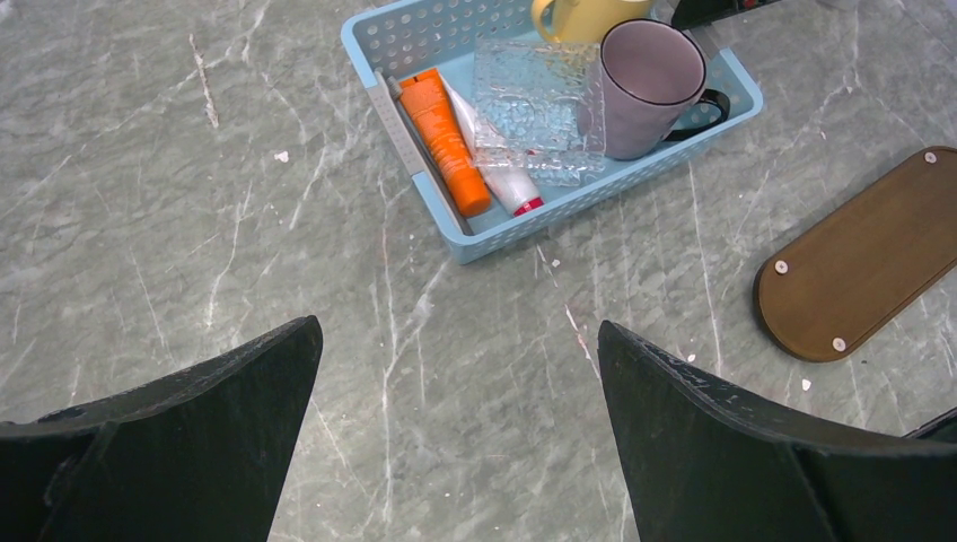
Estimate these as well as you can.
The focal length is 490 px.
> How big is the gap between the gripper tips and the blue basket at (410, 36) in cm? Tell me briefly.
The gap is 36.4 cm.
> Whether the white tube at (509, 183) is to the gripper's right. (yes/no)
yes
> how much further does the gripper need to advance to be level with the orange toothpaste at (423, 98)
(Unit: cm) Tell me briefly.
31.0 cm ahead.
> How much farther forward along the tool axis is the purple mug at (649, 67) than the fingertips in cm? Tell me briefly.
About 32.0 cm.
